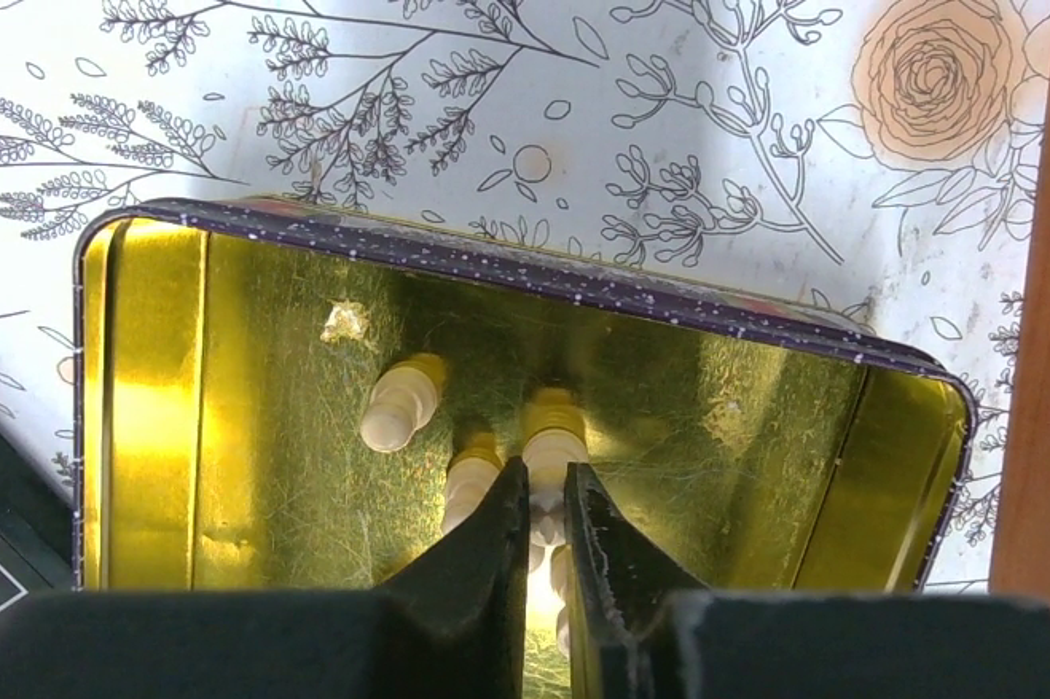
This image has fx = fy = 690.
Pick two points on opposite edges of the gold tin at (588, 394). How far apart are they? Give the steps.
Physical span ~ 16.6 cm
Endpoints: (78, 392), (970, 396)
Span in pixels = sqrt((970 - 78)**2 + (396 - 392)**2) = 892 px
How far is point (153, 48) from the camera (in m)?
0.16
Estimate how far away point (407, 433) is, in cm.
15.7
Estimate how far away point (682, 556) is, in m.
0.19
